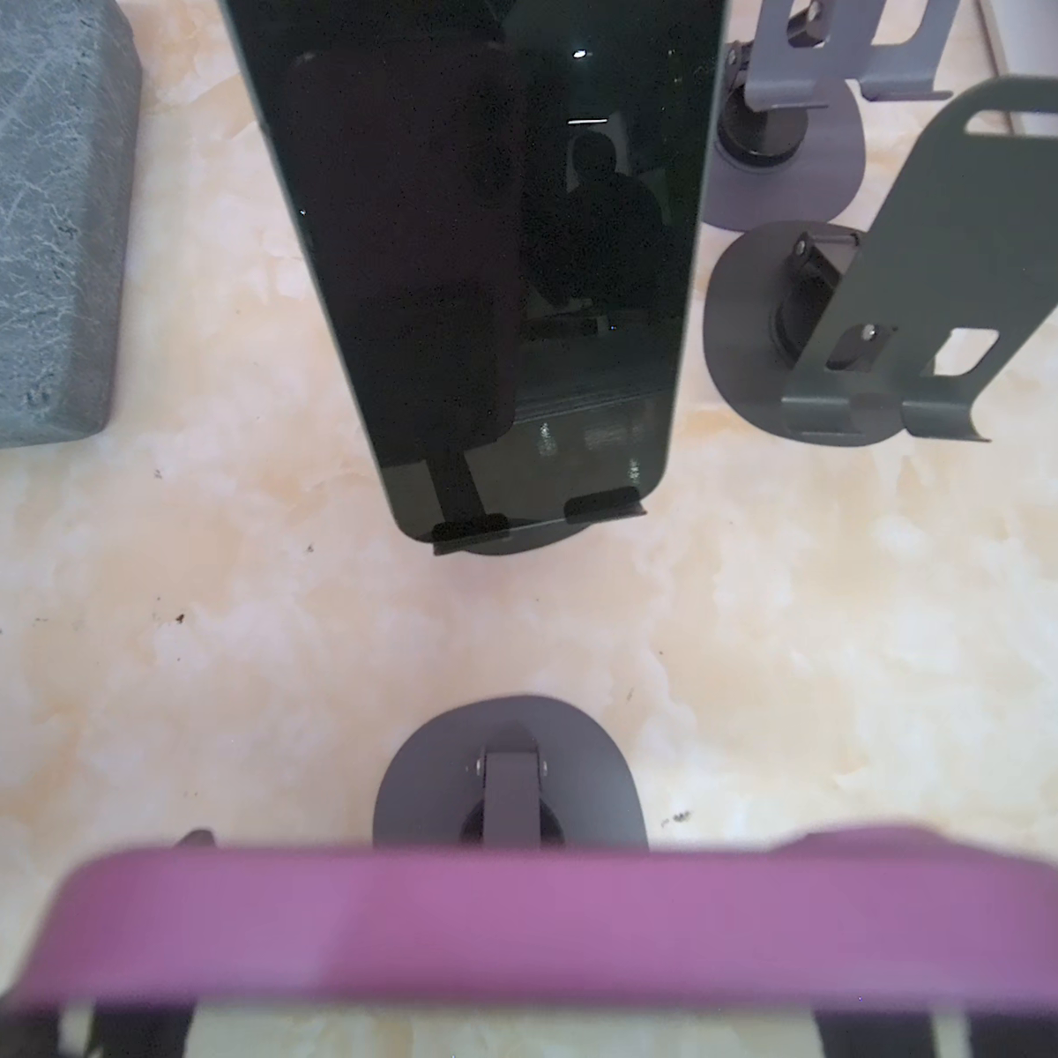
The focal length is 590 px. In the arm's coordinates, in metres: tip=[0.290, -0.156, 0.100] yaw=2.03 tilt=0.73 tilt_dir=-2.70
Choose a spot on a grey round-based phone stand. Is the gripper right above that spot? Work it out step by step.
Grey round-based phone stand: at (510, 778)
Where the gripper would land: (504, 791)
Error right in the image: about 0.001 m
Error up in the image: about 0.003 m
Image right, in the arm's axes = (cos(yaw), sin(yaw)) = (cos(2.03), sin(2.03)) = (-0.443, 0.896)
Image up, in the arm's axes = (-sin(yaw), cos(yaw)) = (-0.896, -0.443)
Move = error right * image right + error up * image up = 0.001 * (-0.443, 0.896) + 0.003 * (-0.896, -0.443) = (-0.003, 0.000) m
Goal = tip + move = (0.290, -0.156) + (-0.003, 0.000) = (0.287, -0.156) m
Length of the move = sqrt((-0.003)^2 + 0.000^2) = 0.003 m
Lined up (within 0.02 m)? 0.003 < 0.02, so yes
